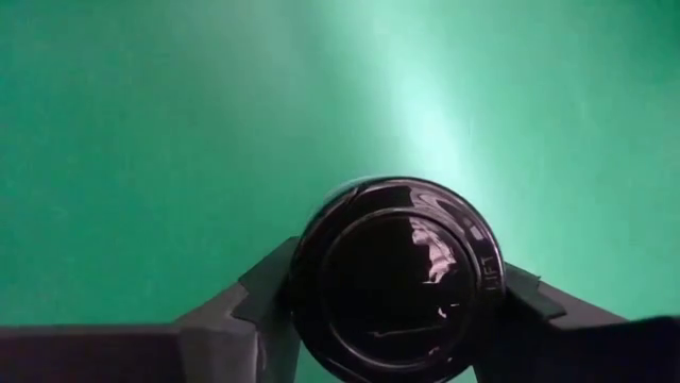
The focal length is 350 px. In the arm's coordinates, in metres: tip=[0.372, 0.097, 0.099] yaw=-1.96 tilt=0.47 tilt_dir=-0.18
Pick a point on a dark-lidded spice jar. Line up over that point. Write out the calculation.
Dark-lidded spice jar: at (395, 279)
Going straight down, the gripper lands at: (377, 252)
Offset right in the picture ≈ 0.005 m
Offset up in the picture ≈ -0.003 m
Picture right, in the arm's axes = (cos(yaw), sin(yaw)) = (cos(-1.96), sin(-1.96)) = (-0.379, -0.925)
Picture up, in the arm's axes = (-sin(yaw), cos(yaw)) = (0.925, -0.379)
Move = offset right × picture right + offset up × picture up = 0.005 × (-0.379, -0.925) + (-0.003) × (0.925, -0.379) = (-0.005, -0.003) m
Target = tip + move = (0.372, 0.097) + (-0.005, -0.003) = (0.367, 0.094) m
Distance to move = √((-0.005)² + (-0.003)²) = 0.006 m
Lined up already (within 0.02 m)? 0.006 < 0.02, so yes
